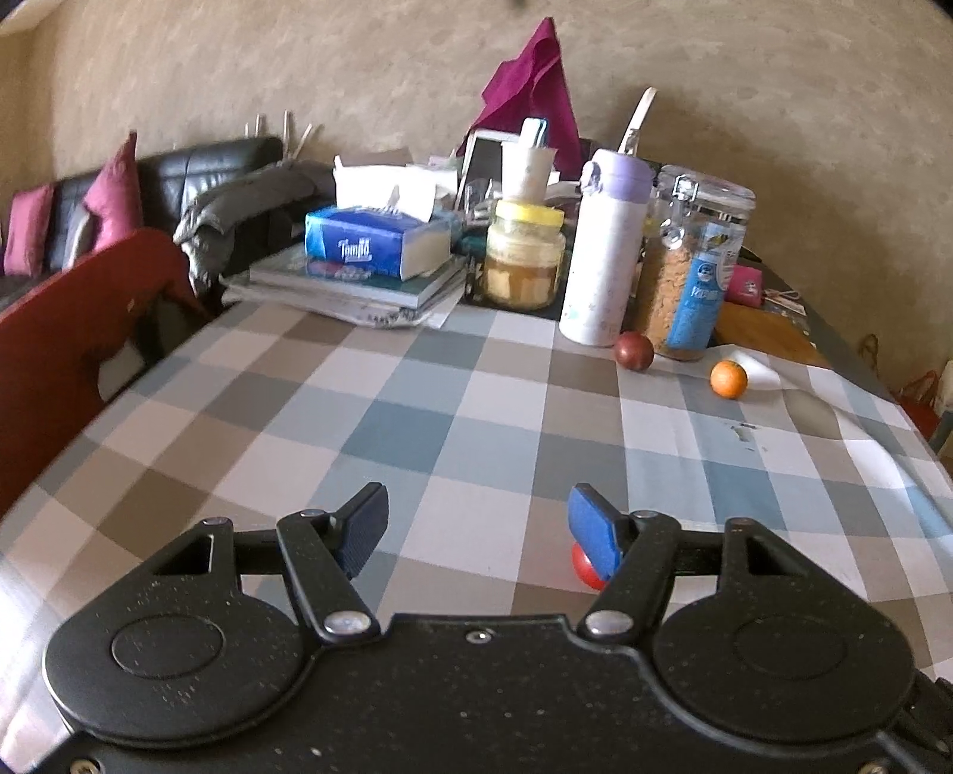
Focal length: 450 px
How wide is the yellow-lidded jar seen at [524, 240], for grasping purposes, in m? I'd estimate 0.083 meters.
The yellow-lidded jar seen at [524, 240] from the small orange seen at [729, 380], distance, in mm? Close to 253 millimeters.
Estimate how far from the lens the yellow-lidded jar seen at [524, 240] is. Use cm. That's 45.2 centimeters.
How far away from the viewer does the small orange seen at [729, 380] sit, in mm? I'd say 372 millimeters.
